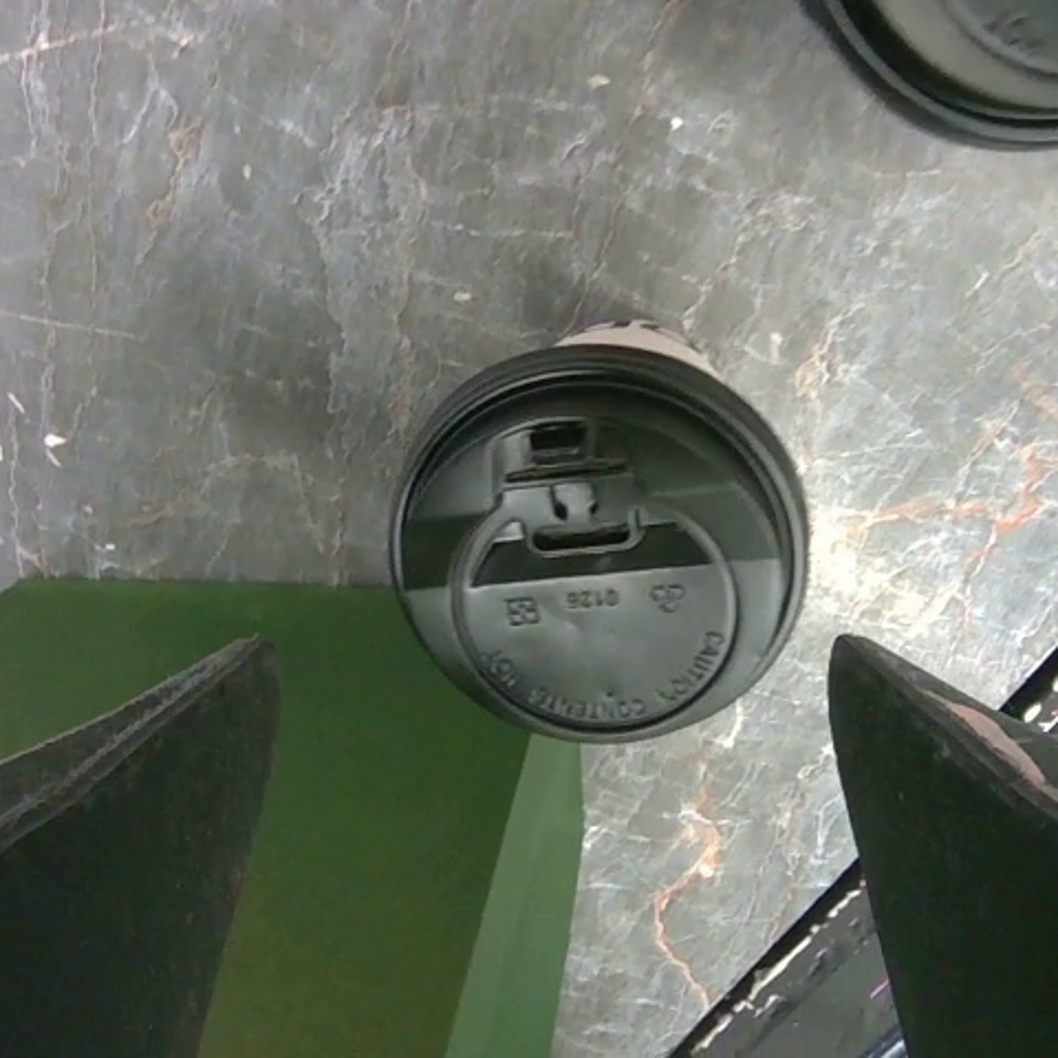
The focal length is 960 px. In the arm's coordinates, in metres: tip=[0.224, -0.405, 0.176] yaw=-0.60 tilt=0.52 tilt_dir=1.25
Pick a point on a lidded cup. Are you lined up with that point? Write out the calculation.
Lidded cup: pixel (598, 578)
Where the gripper would land: (584, 541)
Offset right in the picture ≈ 0.003 m
Offset up in the picture ≈ -0.009 m
Picture right, in the arm's axes = (cos(yaw), sin(yaw)) = (cos(-0.60), sin(-0.60)) = (0.825, -0.565)
Picture up, in the arm's axes = (-sin(yaw), cos(yaw)) = (0.565, 0.825)
Move = offset right · picture right + offset up · picture up = 0.003 · (0.825, -0.565) + (-0.009) · (0.565, 0.825) = (-0.003, -0.009) m
New position = tip + move = (0.224, -0.405) + (-0.003, -0.009) = (0.221, -0.414) m
Distance to move = √((-0.003)² + (-0.009)²) = 0.009 m
Lined up (within 0.02 m)? 0.009 < 0.02, so yes
